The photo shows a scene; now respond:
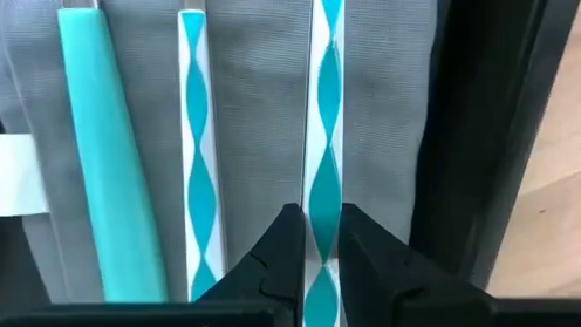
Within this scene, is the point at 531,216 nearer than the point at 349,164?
No

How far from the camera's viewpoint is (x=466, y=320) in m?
0.05

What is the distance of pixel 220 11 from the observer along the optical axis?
0.319 feet

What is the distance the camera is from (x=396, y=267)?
7.0 cm

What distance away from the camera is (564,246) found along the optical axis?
0.457 feet

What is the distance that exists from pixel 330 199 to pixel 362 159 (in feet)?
0.06

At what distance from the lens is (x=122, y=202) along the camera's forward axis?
110mm

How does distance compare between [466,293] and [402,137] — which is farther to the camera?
[402,137]

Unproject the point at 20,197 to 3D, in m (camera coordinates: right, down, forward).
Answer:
(-0.080, 0.010, 0.113)

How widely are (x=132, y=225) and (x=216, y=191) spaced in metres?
0.03

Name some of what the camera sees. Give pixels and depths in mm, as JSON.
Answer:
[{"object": "patterned handle", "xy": [325, 174], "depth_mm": 99}, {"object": "grey napkin", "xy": [259, 21], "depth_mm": 98}, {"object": "solid teal handle", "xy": [107, 127], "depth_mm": 105}]

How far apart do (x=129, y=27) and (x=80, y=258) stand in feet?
0.24

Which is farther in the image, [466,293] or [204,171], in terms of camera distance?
[204,171]

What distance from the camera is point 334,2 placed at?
3.64 inches

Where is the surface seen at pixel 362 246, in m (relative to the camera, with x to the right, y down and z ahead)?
(0.015, 0.018, 0.080)

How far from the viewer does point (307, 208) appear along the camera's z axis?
0.10m

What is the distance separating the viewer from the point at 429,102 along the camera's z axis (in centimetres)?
11.1

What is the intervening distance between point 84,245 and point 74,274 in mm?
12
